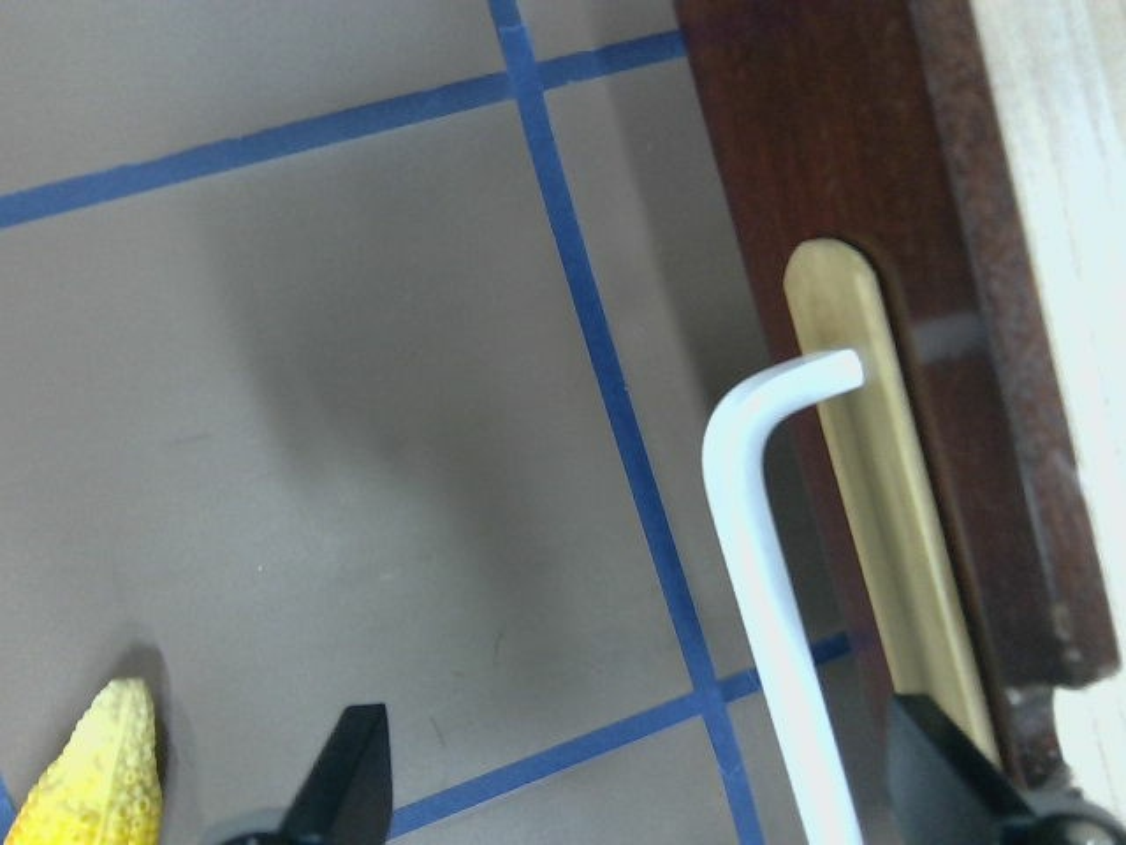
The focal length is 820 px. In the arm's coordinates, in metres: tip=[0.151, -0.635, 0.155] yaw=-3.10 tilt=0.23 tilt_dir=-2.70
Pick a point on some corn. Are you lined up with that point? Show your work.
Corn: pixel (95, 796)
Spot straight below the gripper: (524, 577)
Error right in the image ≈ -0.133 m
Error up in the image ≈ -0.051 m
Image right, in the arm's axes = (cos(yaw), sin(yaw)) = (cos(-3.10), sin(-3.10)) = (-0.999, -0.042)
Image up, in the arm's axes = (-sin(yaw), cos(yaw)) = (0.042, -0.999)
Move = error right × image right + error up × image up = -0.133 × (-0.999, -0.042) + (-0.051) × (0.042, -0.999) = (0.131, 0.057) m
Goal = tip + move = (0.151, -0.635) + (0.131, 0.057) = (0.282, -0.578) m
Distance to move = √(0.131² + 0.057²) = 0.143 m
Lined up (within 0.02 m)? 0.143 ≥ 0.02, so no
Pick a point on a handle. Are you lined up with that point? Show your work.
Handle: pixel (741, 426)
Spot straight below the gripper: (524, 577)
Error right in the image ≈ 0.017 m
Error up in the image ≈ 0.056 m
Image right, in the arm's axes = (cos(yaw), sin(yaw)) = (cos(-3.10), sin(-3.10)) = (-0.999, -0.042)
Image up, in the arm's axes = (-sin(yaw), cos(yaw)) = (0.042, -0.999)
Move = error right × image right + error up × image up = 0.017 × (-0.999, -0.042) + 0.056 × (0.042, -0.999) = (-0.015, -0.057) m
Goal = tip + move = (0.151, -0.635) + (-0.015, -0.057) = (0.136, -0.692) m
Distance to move = √((-0.015)² + (-0.057)²) = 0.059 m
Lined up (within 0.02 m)? 0.059 ≥ 0.02, so no
